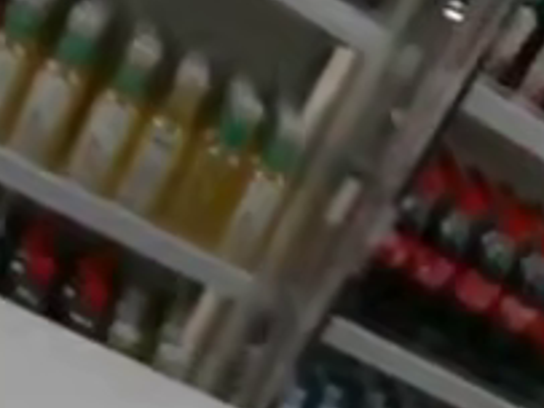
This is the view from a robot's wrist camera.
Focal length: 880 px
* **nearest pick (the surface at 381,398, the surface at 405,162):** surface at 405,162
* **which farther the surface at 95,379 or the surface at 22,116:** surface at 22,116
* **the surface at 341,344 depth value (metres):** 1.20
